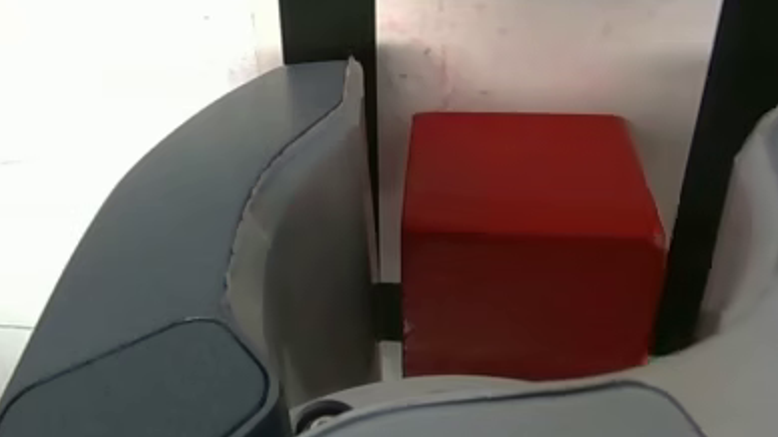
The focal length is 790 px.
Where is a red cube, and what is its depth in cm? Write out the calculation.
Position in the image: (534, 241)
Endpoints: (401, 245), (664, 248)
Size in the image = √((664 - 401)² + (248 - 245)²) = 263 px
Real size ≈ 4.0 cm
Depth = focal length × real size / size in the image = 790 × 4.0 / 263 = 12.0 cm
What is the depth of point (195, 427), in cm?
6.6
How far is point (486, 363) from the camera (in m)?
0.131
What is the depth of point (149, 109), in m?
0.162
